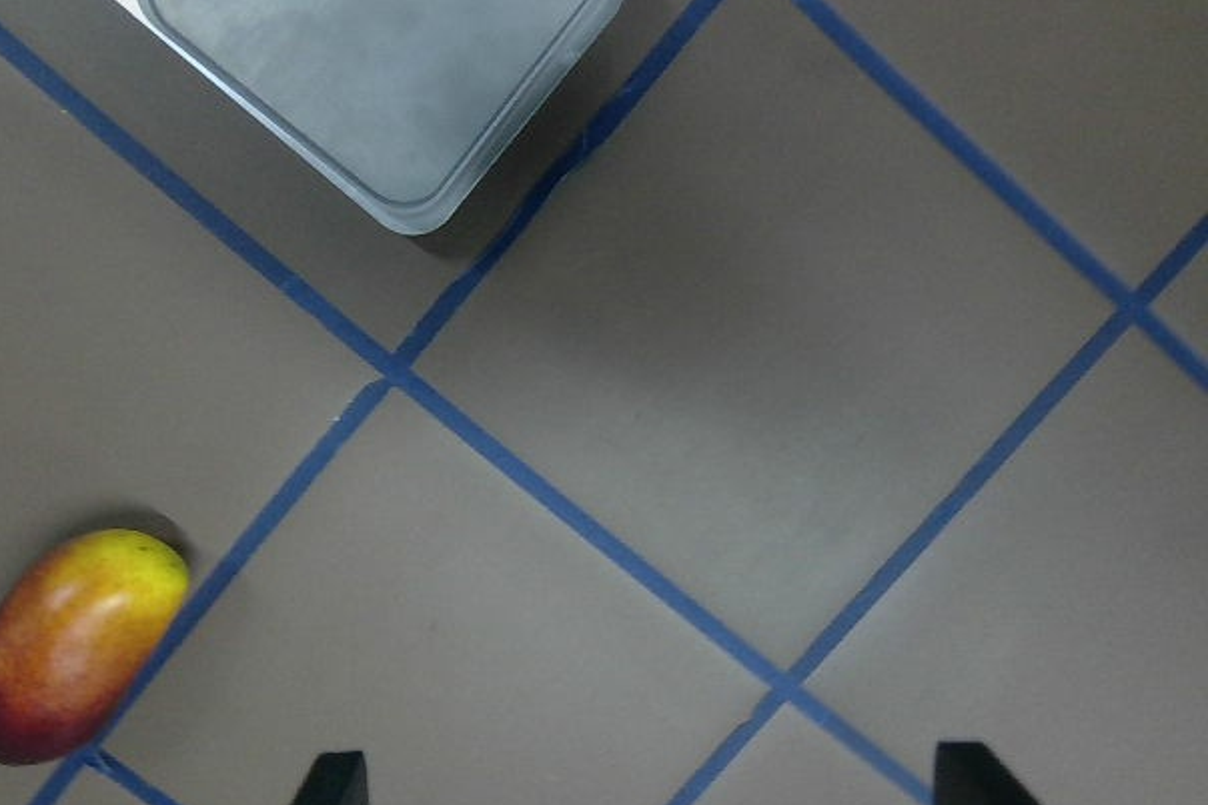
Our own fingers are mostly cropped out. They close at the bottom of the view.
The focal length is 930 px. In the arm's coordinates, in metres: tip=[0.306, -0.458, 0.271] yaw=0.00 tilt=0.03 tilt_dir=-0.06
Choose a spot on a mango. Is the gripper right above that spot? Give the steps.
Mango: pixel (53, 665)
Spot straight below the gripper: (586, 493)
Error right in the picture ≈ -0.222 m
Error up in the picture ≈ -0.059 m
Picture right, in the arm's axes = (cos(yaw), sin(yaw)) = (cos(0.00), sin(0.00)) = (1.000, 0.000)
Picture up, in the arm's axes = (-sin(yaw), cos(yaw)) = (0.000, 1.000)
Move = error right * picture right + error up * picture up = -0.222 * (1.000, 0.000) + (-0.059) * (0.000, 1.000) = (-0.222, -0.059) m
Target = tip + move = (0.306, -0.458) + (-0.222, -0.059) = (0.084, -0.517) m
Length of the move = sqrt((-0.222)^2 + (-0.059)^2) = 0.230 m
Lined up (within 0.02 m)? 0.230 >= 0.02, so no
